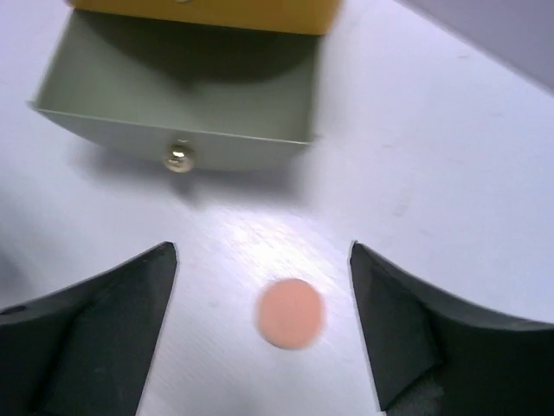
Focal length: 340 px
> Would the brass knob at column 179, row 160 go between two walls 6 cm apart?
yep
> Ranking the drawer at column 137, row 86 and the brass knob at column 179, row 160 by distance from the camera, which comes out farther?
the drawer
